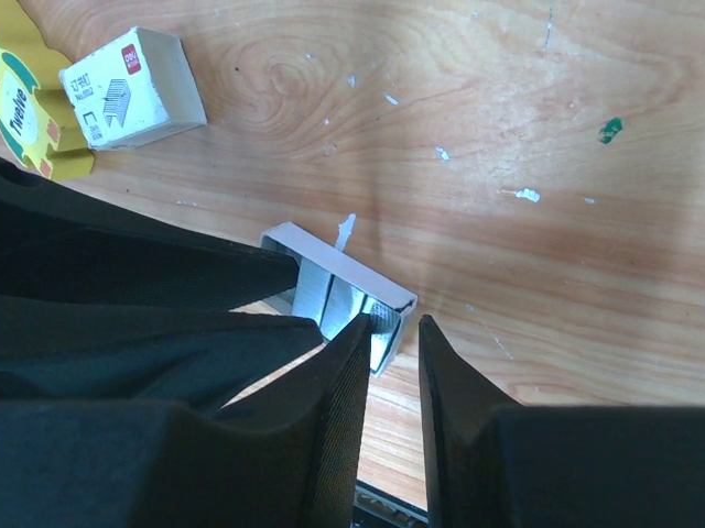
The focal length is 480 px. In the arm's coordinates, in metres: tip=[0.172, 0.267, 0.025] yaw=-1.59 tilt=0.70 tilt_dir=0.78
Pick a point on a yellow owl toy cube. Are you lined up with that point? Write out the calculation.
Yellow owl toy cube: at (13, 66)
Going straight down, the gripper lands at: (394, 323)
Gap right in the picture ≈ -0.176 m
Gap up in the picture ≈ 0.074 m
Picture right, in the arm's axes = (cos(yaw), sin(yaw)) = (cos(-1.59), sin(-1.59)) = (-0.019, -1.000)
Picture up, in the arm's axes = (-sin(yaw), cos(yaw)) = (1.000, -0.019)
Move = gap right × picture right + gap up × picture up = -0.176 × (-0.019, -1.000) + 0.074 × (1.000, -0.019) = (0.077, 0.175) m
New position = tip + move = (0.172, 0.267) + (0.077, 0.175) = (0.249, 0.442) m
Distance to move = √(0.077² + 0.175²) = 0.191 m
Lined up (within 0.02 m)? 0.191 ≥ 0.02, so no
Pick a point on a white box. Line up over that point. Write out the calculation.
White box: at (130, 87)
Going straight down, the gripper lands at: (394, 323)
Gap right in the picture ≈ -0.102 m
Gap up in the picture ≈ 0.067 m
Picture right, in the arm's axes = (cos(yaw), sin(yaw)) = (cos(-1.59), sin(-1.59)) = (-0.019, -1.000)
Picture up, in the arm's axes = (-sin(yaw), cos(yaw)) = (1.000, -0.019)
Move = gap right × picture right + gap up × picture up = -0.102 × (-0.019, -1.000) + 0.067 × (1.000, -0.019) = (0.069, 0.101) m
New position = tip + move = (0.172, 0.267) + (0.069, 0.101) = (0.241, 0.368) m
Distance to move = √(0.069² + 0.101²) = 0.122 m
Already lined up (within 0.02 m)? 0.122 ≥ 0.02, so no
